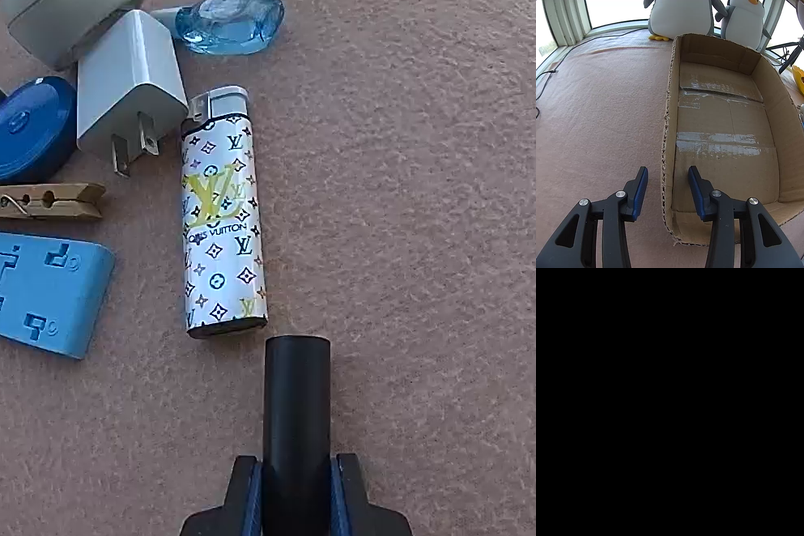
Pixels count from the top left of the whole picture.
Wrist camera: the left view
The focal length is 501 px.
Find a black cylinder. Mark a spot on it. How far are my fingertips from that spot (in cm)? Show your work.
Where the fingertips would meet: pixel (299, 479), depth ≈ 12.9 cm
Black cylinder: pixel (296, 411), depth ≈ 11.9 cm
Ahead = object depth − fingertip depth = 11.9 − 12.9 = -1.0 cm
Right of the fingertips ≈ -0.1 cm
Down from the fingertips ≈ -2.0 cm
Distance = √(ahead² + right² + down²) = √((-1.0)² + (-0.1)² + (-2.0)²) = 2.2 cm
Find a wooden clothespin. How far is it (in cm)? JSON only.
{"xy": [46, 201], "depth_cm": 15.2}
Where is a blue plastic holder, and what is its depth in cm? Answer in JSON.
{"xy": [24, 293], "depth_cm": 14.9}
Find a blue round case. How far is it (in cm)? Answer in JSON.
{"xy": [24, 130], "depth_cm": 15.8}
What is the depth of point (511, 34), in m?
0.14
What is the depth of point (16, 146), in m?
0.16
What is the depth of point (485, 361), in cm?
12.5
